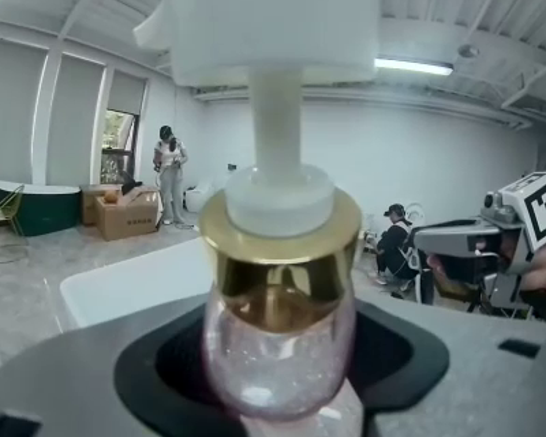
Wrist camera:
point (419, 216) distance to camera:
9.9 ft
Euclidean distance point (419, 216) to point (407, 297):
5.0 ft
point (134, 153) vs point (164, 130) nearer:
point (164, 130)
